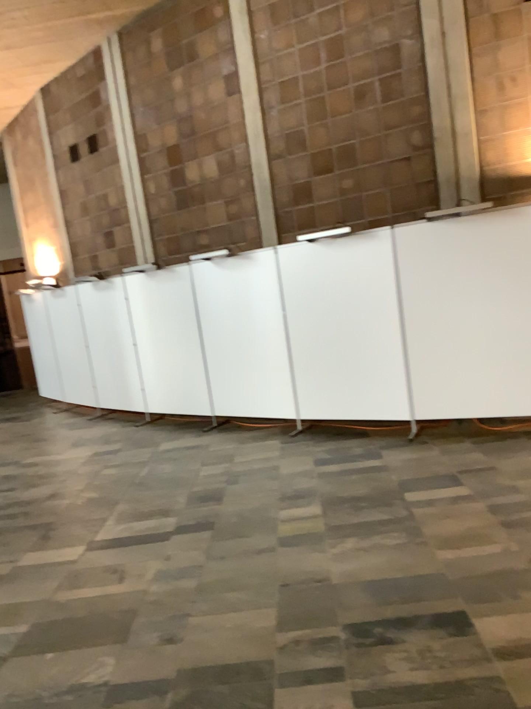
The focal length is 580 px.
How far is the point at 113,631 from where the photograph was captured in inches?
116

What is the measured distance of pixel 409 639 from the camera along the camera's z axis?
258cm

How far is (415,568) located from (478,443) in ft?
6.89

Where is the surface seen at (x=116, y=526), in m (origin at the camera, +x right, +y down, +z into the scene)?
(-1.08, 1.31, 4.25)

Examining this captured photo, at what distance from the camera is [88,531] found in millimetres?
4227

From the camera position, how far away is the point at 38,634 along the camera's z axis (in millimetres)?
3023

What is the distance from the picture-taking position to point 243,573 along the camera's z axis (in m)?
3.32

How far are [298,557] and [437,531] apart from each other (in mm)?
848

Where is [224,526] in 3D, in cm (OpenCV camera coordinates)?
(-27, 122, 398)

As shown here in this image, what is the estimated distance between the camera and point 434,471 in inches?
176

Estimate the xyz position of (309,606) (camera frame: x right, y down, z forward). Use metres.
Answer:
(0.23, 1.29, 2.91)

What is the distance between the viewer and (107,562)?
12.2 feet

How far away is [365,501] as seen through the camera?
4082 millimetres

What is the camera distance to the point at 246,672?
2490 mm
